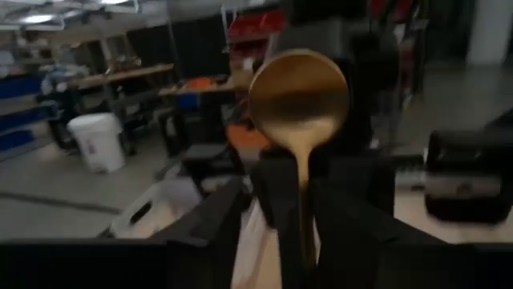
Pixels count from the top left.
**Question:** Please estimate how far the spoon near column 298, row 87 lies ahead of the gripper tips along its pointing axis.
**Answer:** about 0.9 inches

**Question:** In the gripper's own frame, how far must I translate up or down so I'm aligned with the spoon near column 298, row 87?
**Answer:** up by 1.6 inches

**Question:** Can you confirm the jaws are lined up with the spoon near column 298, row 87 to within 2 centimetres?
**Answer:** no

